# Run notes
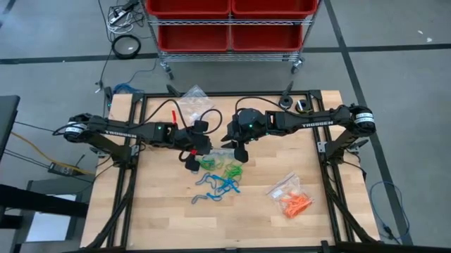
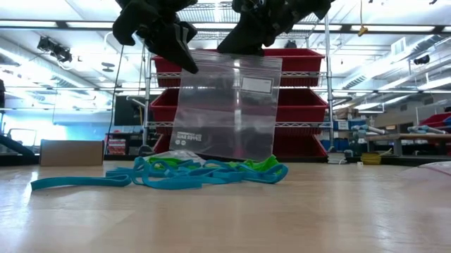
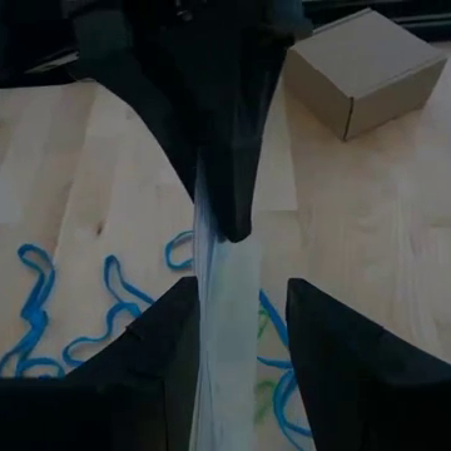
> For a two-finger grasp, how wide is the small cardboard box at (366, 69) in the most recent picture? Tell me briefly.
roughly 12.0 centimeters
